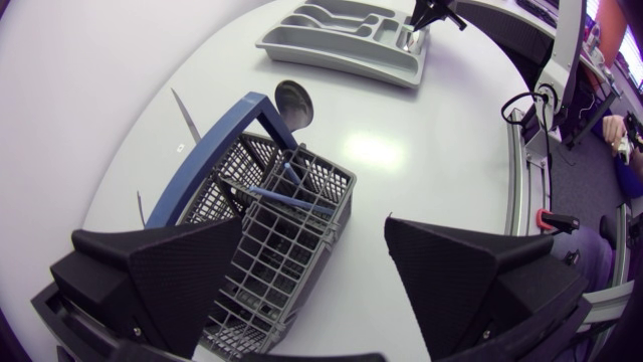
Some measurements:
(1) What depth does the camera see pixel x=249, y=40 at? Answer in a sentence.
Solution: Pixel x=249, y=40 sits about 56.8 centimeters away.
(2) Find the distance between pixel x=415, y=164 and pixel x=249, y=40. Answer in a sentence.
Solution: It's about 54.5 centimeters.
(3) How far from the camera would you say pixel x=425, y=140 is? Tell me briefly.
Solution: 34.3 centimeters.
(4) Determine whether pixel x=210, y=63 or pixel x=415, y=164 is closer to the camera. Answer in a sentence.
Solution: Pixel x=415, y=164 is closer.
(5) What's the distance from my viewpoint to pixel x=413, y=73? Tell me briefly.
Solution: Approximately 40.7 centimeters.
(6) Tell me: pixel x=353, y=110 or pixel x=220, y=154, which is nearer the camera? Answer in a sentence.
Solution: The closer one is pixel x=220, y=154.
